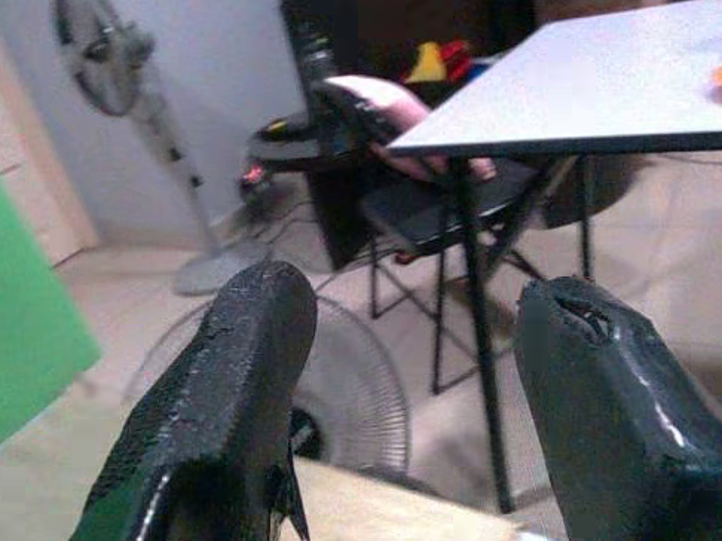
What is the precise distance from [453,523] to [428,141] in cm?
53.5

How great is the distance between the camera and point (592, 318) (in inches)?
3.04

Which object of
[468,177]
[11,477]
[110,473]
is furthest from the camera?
[468,177]

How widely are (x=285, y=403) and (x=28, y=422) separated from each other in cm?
46.0

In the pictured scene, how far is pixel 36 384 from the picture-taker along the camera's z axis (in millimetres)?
467

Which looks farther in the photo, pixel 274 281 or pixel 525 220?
pixel 525 220

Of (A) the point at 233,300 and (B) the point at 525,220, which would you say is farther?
(B) the point at 525,220

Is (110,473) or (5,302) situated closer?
(110,473)

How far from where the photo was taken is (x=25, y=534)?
36.1 cm

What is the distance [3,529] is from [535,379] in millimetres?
391

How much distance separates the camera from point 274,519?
0.08m

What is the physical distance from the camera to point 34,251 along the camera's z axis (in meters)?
0.46

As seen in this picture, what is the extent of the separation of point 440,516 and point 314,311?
22.5 cm

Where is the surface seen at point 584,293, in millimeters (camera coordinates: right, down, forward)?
(31, 3, 84)

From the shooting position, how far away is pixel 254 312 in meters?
0.08

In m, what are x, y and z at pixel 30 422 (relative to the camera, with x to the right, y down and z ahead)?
(-0.249, 0.115, 0.463)

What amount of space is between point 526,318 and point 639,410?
33 mm

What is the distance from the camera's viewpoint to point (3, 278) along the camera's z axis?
0.45 meters

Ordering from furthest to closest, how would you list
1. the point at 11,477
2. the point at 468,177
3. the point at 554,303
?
the point at 468,177 > the point at 11,477 > the point at 554,303

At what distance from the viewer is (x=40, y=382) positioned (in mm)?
469

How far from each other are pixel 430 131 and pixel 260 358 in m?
0.74

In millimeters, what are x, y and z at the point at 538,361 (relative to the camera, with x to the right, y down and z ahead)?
(27, 14, 92)

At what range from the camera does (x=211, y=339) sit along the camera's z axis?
0.07 meters
